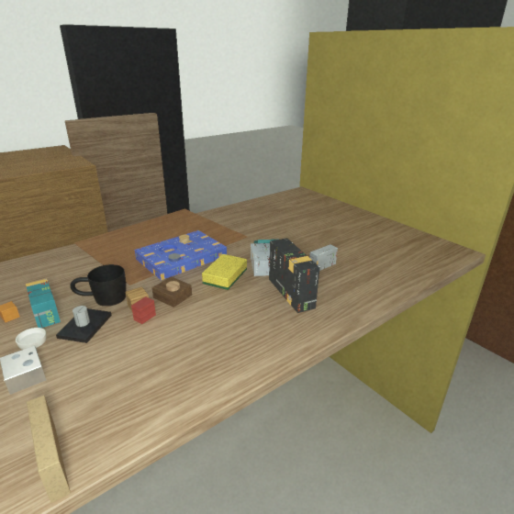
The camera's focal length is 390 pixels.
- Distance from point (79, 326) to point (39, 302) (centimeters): 9 centimetres
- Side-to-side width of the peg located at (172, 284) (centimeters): 3 centimetres
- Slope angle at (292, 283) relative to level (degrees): 90 degrees
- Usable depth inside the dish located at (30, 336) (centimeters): 1 centimetre
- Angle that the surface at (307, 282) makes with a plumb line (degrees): 0 degrees
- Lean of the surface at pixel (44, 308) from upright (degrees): 0 degrees
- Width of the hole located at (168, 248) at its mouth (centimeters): 5 centimetres
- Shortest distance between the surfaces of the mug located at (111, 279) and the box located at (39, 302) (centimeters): 4 centimetres
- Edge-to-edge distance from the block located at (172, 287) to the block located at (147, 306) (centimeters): 4 centimetres
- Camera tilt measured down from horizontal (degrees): 28 degrees
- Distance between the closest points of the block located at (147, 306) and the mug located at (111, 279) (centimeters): 7 centimetres
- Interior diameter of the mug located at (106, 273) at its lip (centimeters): 7 centimetres
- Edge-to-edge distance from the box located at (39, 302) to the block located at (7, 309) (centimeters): 3 centimetres
